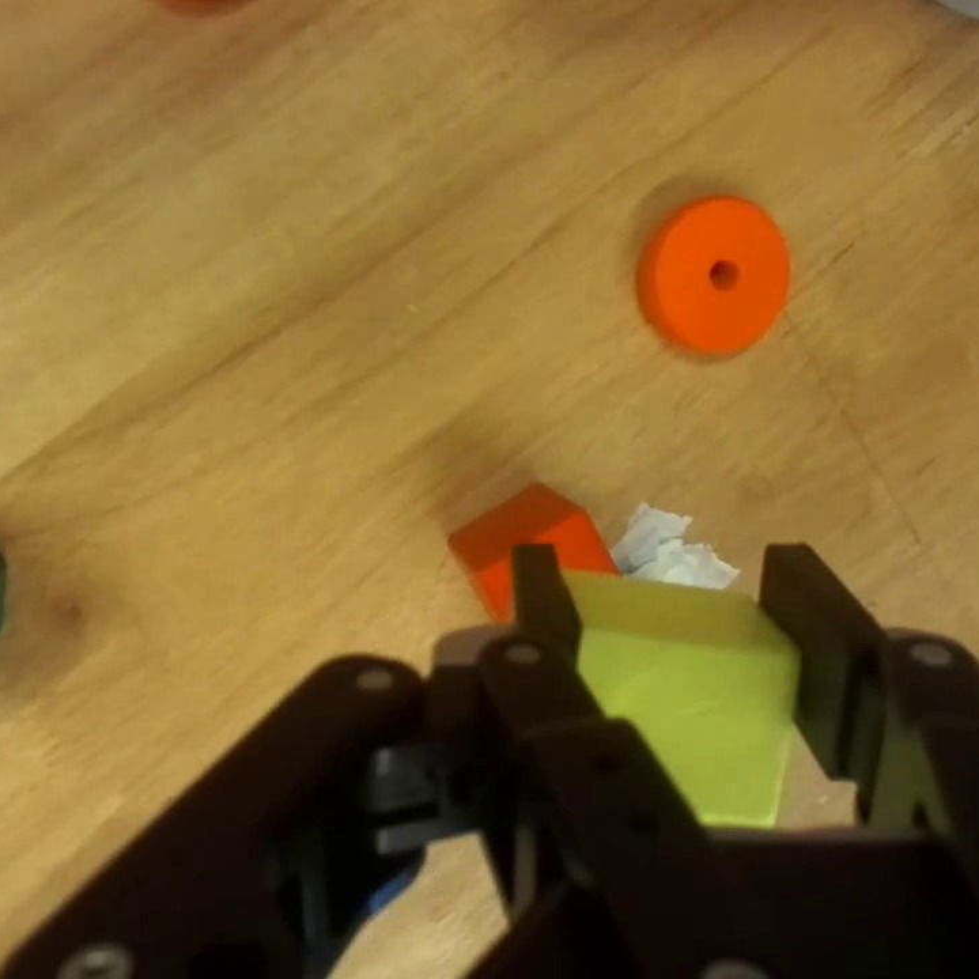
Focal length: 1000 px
Prompt: I need the 3D location of the orange disc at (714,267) in the camera's coordinate frame (x right, y down, z forward). What is it in millimetres?
Response: 57, -56, 244

